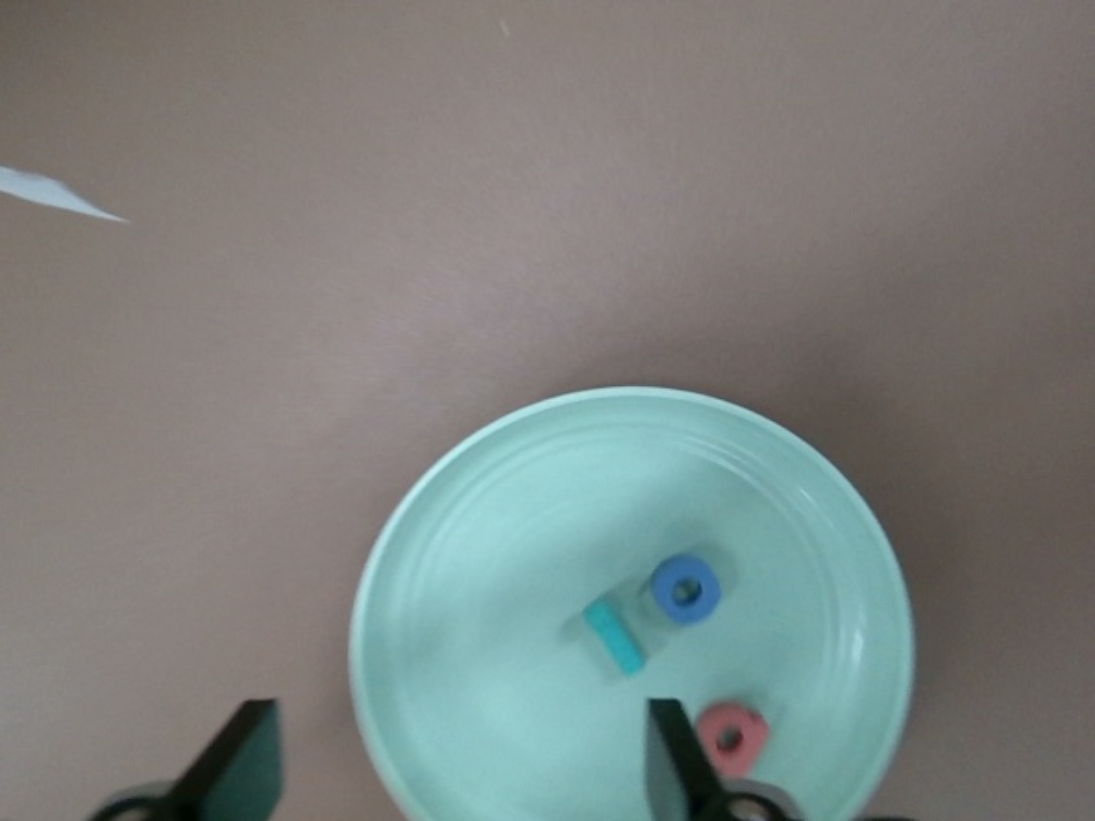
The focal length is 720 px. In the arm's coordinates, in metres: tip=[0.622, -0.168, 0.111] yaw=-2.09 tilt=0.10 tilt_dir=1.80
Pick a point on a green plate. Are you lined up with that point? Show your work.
Green plate: at (468, 612)
Where the gripper would land: (502, 571)
Gap right in the image: about -0.014 m
Gap up in the image: about -0.016 m
Image right, in the arm's axes = (cos(yaw), sin(yaw)) = (cos(-2.09), sin(-2.09)) = (-0.496, -0.868)
Image up, in the arm's axes = (-sin(yaw), cos(yaw)) = (0.868, -0.496)
Move = gap right * image right + gap up * image up = -0.014 * (-0.496, -0.868) + (-0.016) * (0.868, -0.496) = (-0.007, 0.020) m
Goal = tip + move = (0.622, -0.168) + (-0.007, 0.020) = (0.615, -0.148) m
Distance to move = sqrt((-0.007)^2 + 0.020^2) = 0.021 m
Lined up (within 0.02 m)? 0.021 >= 0.02, so no
